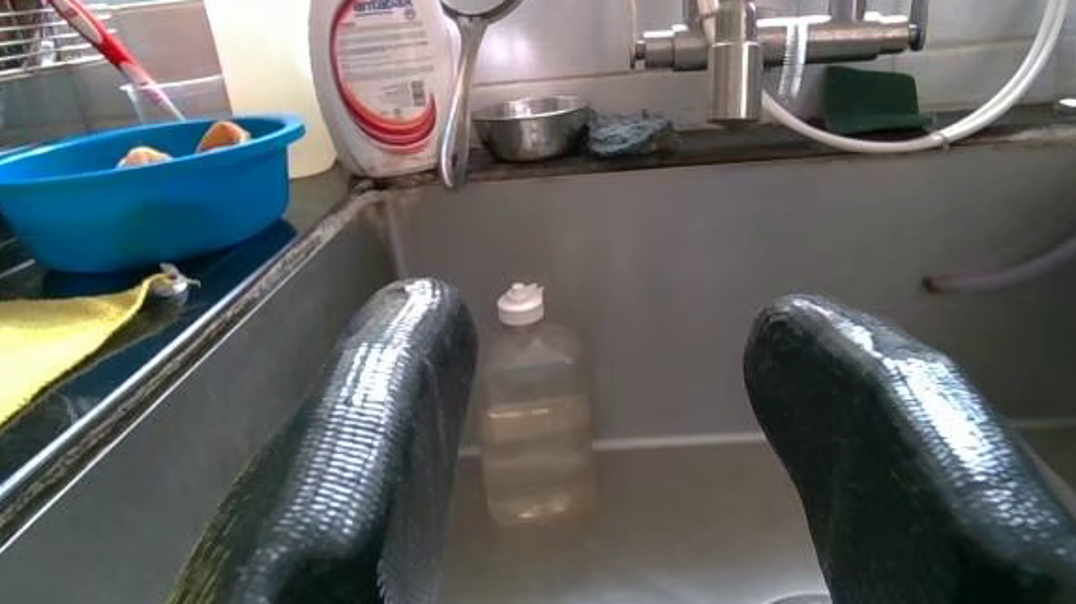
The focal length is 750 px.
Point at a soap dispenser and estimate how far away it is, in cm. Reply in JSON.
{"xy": [255, 2], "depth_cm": 49.9}
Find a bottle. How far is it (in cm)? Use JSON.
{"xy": [535, 413], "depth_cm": 50.0}
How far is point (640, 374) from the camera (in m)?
0.563
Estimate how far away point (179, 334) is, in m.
0.295
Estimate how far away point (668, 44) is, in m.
0.492
